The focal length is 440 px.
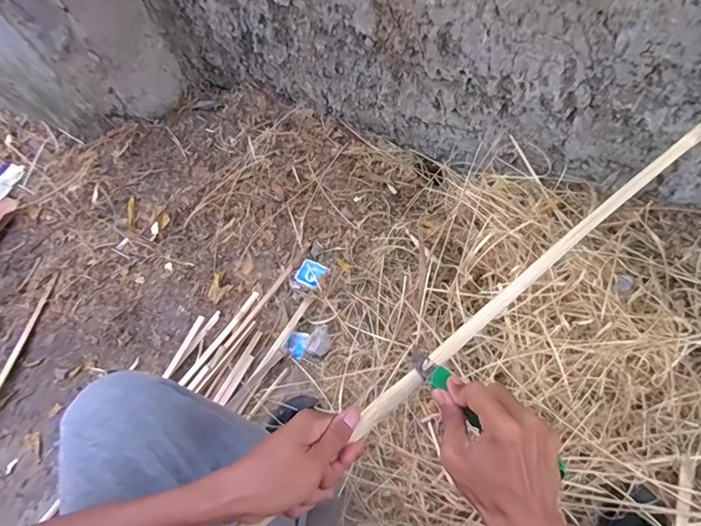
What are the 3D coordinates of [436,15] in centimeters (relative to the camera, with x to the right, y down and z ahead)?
(16.8, -47.6, 84.1)

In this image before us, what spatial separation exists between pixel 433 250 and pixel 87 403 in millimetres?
673

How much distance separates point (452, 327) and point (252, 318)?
1.469 feet

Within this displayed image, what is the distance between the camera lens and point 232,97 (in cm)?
125.3

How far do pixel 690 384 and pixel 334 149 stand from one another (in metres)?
0.93

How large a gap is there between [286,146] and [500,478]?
3.325ft

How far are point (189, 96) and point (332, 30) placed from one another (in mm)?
536

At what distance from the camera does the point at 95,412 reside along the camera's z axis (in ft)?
1.39

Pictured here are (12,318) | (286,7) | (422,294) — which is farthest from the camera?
(12,318)

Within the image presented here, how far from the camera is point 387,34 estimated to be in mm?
932

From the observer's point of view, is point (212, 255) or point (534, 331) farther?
point (212, 255)

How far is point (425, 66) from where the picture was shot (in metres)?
0.94

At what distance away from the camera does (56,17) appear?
3.420 feet

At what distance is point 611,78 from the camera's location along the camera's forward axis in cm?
77.6

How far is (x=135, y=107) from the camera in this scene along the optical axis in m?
1.26

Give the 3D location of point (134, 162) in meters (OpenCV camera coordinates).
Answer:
(-0.564, -0.264, 1.239)

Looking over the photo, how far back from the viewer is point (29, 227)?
1244mm

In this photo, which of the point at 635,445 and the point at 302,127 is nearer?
the point at 635,445

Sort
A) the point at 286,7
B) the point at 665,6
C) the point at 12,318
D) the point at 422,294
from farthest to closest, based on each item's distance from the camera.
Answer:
the point at 12,318, the point at 286,7, the point at 422,294, the point at 665,6

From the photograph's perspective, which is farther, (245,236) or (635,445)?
(245,236)

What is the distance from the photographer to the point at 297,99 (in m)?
1.21

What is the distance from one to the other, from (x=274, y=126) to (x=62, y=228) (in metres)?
0.60

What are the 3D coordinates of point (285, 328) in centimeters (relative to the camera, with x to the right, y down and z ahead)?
(-13.9, 14.3, 99.3)
